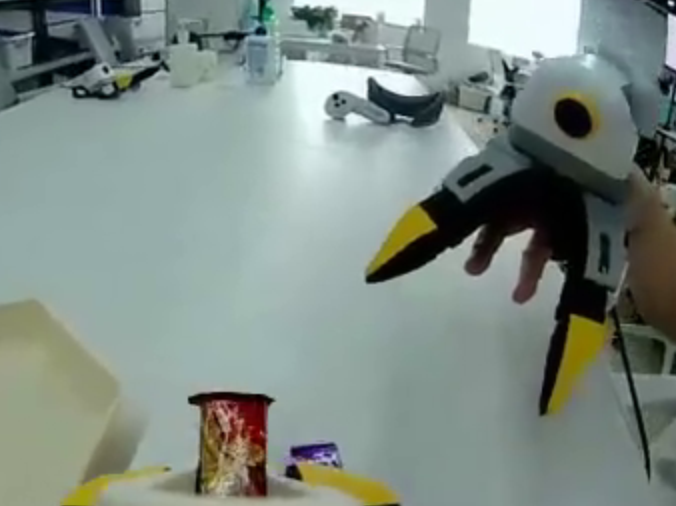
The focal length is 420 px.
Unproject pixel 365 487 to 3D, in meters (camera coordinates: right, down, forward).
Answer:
(0.010, 0.057, 0.093)

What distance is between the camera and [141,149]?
586 millimetres

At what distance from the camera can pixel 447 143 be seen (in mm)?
794

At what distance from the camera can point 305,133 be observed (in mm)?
713

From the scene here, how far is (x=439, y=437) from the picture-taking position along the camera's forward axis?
0.240m

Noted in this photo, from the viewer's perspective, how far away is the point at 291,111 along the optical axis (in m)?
0.844

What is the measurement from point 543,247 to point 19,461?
34.6 cm

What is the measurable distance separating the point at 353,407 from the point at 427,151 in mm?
566

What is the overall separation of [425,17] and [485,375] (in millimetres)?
5427

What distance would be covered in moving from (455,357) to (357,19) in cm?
348.8

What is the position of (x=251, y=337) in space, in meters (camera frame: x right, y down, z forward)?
(-0.060, 0.059, 0.287)

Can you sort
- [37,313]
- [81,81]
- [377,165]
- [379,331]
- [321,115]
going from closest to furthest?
[37,313]
[379,331]
[377,165]
[321,115]
[81,81]

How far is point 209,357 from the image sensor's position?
0.264m

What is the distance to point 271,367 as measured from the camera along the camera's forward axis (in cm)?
26.7

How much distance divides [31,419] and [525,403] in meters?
0.327

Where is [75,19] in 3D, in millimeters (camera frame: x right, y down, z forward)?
(-2069, -2085, 2684)

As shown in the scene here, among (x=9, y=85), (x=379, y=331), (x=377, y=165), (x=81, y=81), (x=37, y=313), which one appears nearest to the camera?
(x=37, y=313)

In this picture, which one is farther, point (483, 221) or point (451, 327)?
point (451, 327)

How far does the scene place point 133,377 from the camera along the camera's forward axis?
9.29 inches

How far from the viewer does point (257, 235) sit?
1.324 ft

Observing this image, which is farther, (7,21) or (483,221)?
(7,21)

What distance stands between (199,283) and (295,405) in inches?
5.48

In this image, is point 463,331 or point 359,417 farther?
point 463,331
